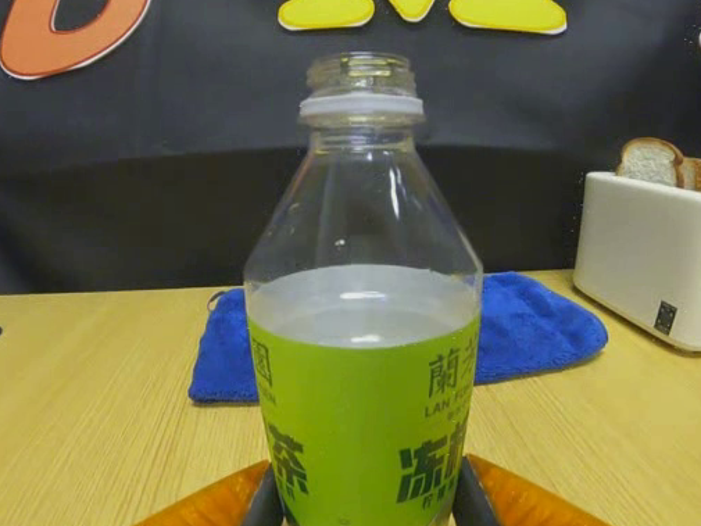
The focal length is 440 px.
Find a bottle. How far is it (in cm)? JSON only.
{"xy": [365, 278], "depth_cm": 8.7}
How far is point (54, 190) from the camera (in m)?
0.435
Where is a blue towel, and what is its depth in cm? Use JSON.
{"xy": [544, 333], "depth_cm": 33.6}
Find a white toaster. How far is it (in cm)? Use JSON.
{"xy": [673, 243], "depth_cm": 30.8}
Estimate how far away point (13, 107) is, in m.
0.392
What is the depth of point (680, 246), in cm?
30.0
